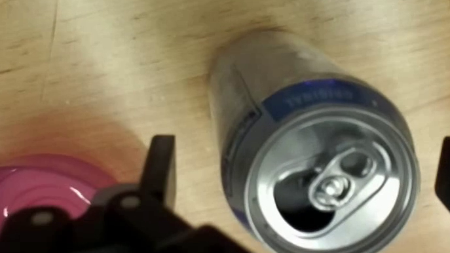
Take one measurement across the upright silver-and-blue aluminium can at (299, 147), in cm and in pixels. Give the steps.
Actual size ≈ 6.2 cm
Edges: (219, 160), (409, 131)
Size in the image = √((409 - 219)² + (160 - 131)²) = 192 px
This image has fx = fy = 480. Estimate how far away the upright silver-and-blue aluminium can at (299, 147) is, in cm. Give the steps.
Distance = focal length × actual size / size in the image = 480 × 6.2 / 192 = 15.5 cm
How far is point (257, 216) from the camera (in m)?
0.154
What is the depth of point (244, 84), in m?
0.186
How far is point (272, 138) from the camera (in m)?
0.148
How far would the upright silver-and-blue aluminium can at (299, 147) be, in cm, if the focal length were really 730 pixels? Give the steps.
Distance = focal length × actual size / size in the image = 730 × 6.2 / 192 = 23.6 cm
